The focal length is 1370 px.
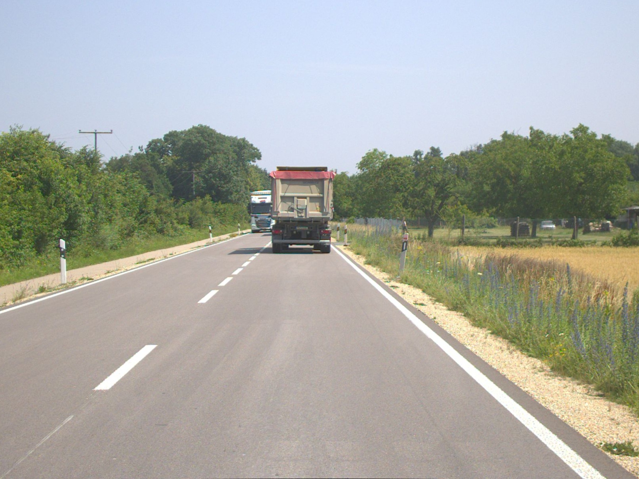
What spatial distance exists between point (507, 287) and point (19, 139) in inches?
1949

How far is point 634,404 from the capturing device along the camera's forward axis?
11.7 m

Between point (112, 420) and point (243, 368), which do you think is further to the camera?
point (243, 368)

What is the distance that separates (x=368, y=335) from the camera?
17.5 metres

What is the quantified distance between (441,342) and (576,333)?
5.30 ft

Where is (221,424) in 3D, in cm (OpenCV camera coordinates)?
(-72, 136, 1009)

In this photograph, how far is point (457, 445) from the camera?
9.24m

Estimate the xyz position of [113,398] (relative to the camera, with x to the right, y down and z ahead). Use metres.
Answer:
(-1.71, 1.32, 11.40)

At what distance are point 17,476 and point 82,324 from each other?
11.8m

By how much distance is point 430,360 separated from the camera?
574 inches

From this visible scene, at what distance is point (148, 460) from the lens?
8531mm

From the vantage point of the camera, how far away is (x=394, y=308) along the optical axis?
22.8 meters

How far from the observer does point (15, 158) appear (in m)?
68.3

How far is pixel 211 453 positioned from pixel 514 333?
33.0 feet

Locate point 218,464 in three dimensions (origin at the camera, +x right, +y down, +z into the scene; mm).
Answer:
(-621, 1381, 8439)

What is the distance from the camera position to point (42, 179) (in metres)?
55.4

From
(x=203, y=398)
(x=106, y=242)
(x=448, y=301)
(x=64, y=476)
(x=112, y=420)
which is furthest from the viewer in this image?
(x=106, y=242)

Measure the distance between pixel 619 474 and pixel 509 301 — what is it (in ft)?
40.8

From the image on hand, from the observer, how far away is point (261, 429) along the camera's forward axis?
9.80 m

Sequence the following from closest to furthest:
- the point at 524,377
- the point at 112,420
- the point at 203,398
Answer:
the point at 112,420
the point at 203,398
the point at 524,377

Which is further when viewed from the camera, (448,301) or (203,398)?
(448,301)

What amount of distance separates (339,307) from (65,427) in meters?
13.1

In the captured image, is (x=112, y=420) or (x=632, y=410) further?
(x=632, y=410)
